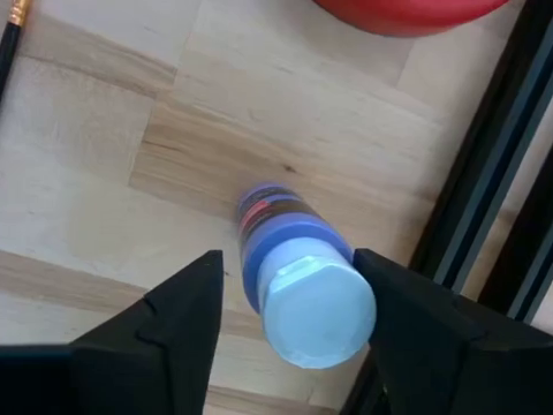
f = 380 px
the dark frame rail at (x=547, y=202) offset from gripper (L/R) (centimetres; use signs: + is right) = 14
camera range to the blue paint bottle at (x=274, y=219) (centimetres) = 11
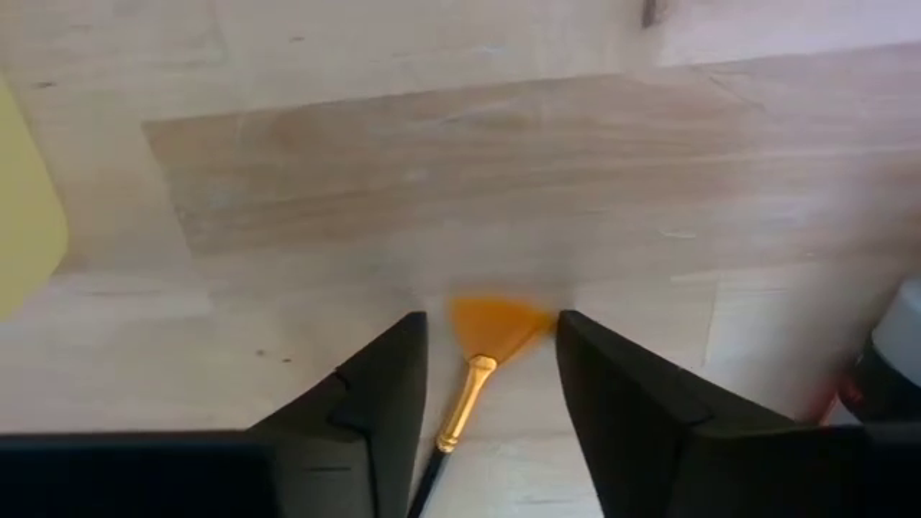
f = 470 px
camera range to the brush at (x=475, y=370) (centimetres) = 11
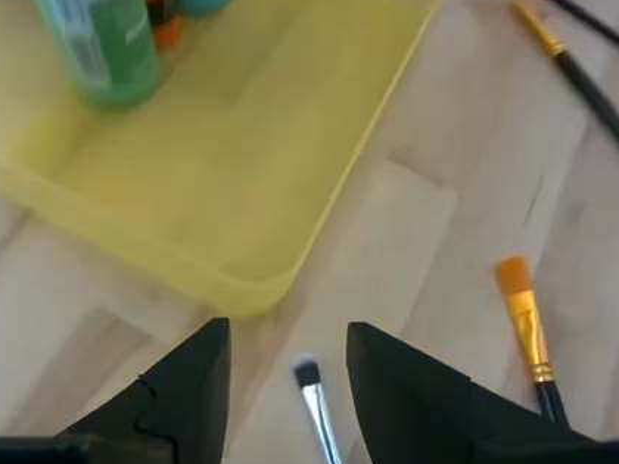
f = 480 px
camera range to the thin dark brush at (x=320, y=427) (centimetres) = 20
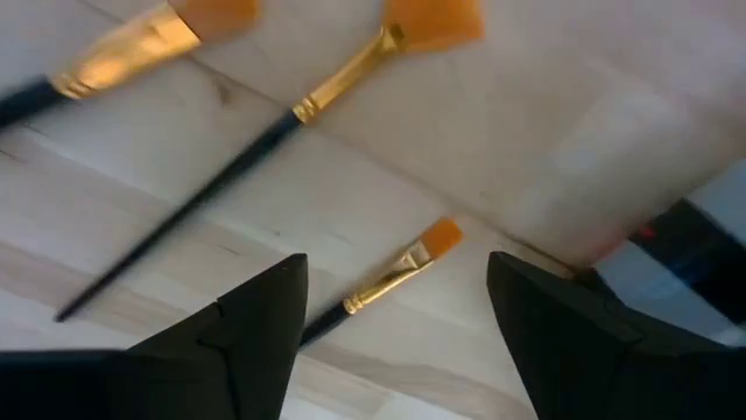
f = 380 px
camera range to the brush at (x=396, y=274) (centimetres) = 12
